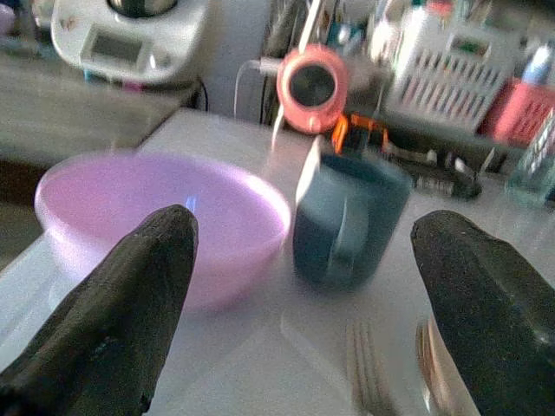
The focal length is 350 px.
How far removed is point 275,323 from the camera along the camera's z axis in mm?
218

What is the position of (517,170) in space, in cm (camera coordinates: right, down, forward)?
(49.6, -6.6, 70.8)

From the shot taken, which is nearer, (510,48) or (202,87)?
(510,48)

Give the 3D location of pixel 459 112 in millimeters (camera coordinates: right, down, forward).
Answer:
(390, -192, 734)

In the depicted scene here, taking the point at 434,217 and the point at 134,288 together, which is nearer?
the point at 134,288

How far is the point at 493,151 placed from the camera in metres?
0.797

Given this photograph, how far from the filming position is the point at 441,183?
1.858 ft

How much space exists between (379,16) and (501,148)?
408 millimetres

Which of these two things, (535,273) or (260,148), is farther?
(260,148)

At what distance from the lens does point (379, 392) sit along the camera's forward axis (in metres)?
0.190

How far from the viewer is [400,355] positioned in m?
0.220

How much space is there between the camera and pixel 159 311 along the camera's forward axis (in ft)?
0.245

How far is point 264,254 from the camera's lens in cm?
18.6

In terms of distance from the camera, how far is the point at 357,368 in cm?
20.2

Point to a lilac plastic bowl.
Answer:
(232, 238)

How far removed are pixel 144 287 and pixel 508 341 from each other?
6.8 cm

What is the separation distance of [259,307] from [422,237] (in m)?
0.152

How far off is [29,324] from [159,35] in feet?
2.261
